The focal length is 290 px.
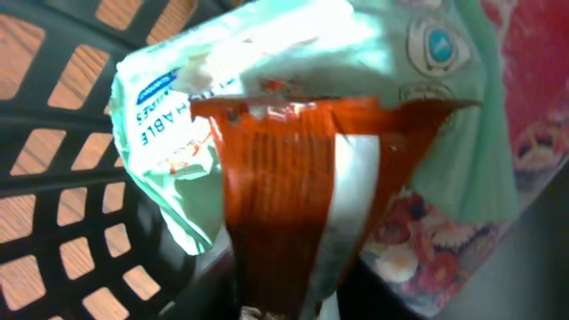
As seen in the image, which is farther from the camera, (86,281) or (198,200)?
(86,281)

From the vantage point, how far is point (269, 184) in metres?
0.061

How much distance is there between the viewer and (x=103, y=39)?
10.2cm

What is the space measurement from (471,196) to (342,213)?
45 millimetres

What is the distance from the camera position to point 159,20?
115mm

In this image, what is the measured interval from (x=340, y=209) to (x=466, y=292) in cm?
13.5

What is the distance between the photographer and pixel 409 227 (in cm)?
8.8

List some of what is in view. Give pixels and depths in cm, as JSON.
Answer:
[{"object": "mint-green packet", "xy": [250, 44], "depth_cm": 7.5}, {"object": "orange-red packet", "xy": [276, 179], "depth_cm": 6.0}, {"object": "pink floral packet", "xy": [533, 107], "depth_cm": 8.5}]

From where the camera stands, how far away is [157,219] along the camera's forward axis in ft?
0.602

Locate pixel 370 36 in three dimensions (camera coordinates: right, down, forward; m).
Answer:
(0.019, -0.028, 0.065)

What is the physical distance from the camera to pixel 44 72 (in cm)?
9.5

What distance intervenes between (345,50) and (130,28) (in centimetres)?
8.6

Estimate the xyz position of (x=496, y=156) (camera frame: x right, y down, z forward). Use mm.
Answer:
(58, -1, 79)

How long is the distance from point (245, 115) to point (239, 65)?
0.074 feet

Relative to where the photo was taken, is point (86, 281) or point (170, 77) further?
point (86, 281)

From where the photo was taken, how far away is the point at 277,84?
0.227ft

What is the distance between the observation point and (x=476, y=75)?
7.2 cm
